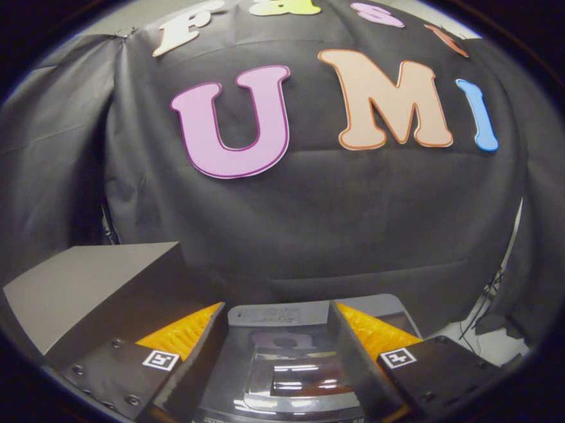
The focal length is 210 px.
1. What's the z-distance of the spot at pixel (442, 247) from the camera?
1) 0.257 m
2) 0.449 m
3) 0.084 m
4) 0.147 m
2) 0.449 m
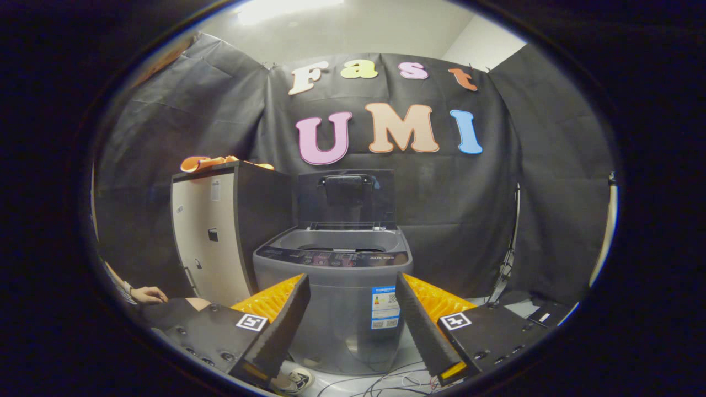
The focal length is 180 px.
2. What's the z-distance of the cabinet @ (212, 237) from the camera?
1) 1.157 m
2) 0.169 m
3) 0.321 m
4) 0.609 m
3) 0.321 m
